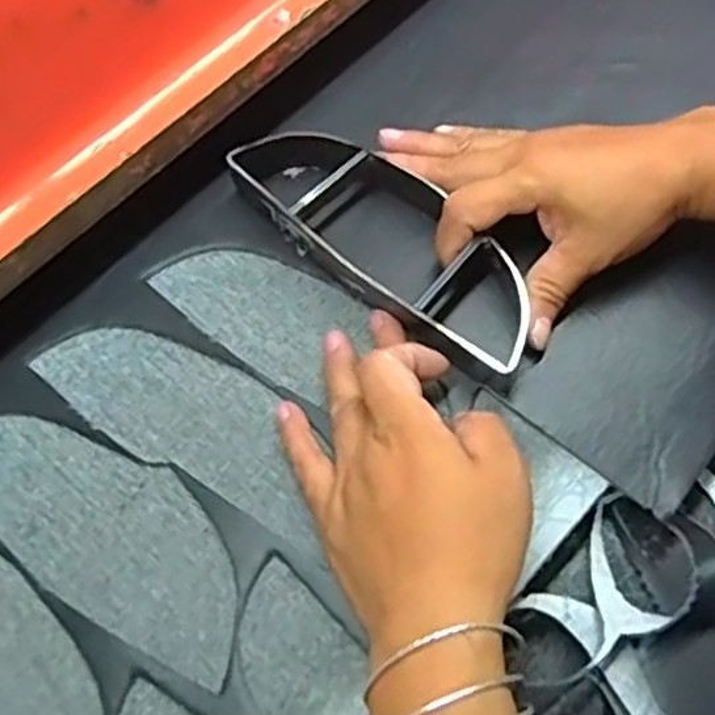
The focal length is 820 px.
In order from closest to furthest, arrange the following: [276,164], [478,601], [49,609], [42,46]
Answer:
[478,601] → [42,46] → [49,609] → [276,164]

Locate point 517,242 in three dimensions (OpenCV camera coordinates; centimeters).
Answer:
(8.1, -5.9, 40.8)

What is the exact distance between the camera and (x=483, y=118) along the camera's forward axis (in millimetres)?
487

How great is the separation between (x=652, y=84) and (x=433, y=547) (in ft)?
1.03

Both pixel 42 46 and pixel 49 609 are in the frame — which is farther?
pixel 49 609

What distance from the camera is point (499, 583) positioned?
328mm

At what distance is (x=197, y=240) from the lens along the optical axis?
46.1 cm

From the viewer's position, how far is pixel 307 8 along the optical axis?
42.8 centimetres

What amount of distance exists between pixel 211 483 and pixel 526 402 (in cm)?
15.8

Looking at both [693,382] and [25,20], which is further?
[693,382]

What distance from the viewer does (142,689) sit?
0.38 meters

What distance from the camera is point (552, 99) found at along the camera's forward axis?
0.47 m

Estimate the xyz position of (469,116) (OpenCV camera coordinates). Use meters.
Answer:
(0.069, -0.148, 0.488)

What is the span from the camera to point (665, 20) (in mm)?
475

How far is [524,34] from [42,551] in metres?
0.40

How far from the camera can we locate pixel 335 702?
0.37 meters

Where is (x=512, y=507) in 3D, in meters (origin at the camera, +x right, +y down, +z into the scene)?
(0.063, 0.059, 0.340)

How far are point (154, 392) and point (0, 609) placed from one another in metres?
0.12

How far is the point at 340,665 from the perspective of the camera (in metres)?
0.38

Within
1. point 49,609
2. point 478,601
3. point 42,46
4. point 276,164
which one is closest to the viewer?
point 478,601

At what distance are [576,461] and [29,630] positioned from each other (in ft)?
0.86

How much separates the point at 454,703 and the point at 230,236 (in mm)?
266

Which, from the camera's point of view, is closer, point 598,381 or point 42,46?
point 42,46
